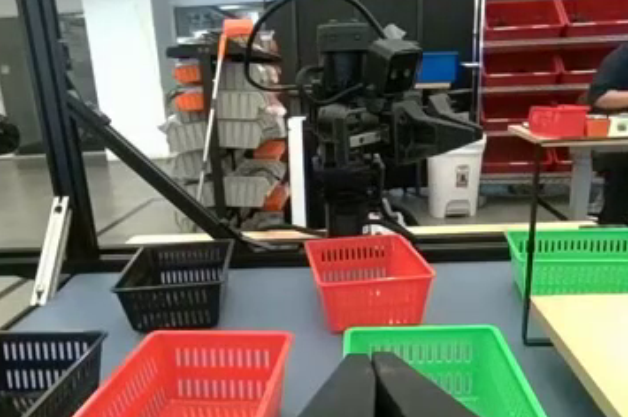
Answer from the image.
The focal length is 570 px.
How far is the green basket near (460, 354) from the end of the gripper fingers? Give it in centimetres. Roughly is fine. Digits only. 33
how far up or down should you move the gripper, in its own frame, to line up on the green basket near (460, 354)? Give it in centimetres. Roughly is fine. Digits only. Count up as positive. -15
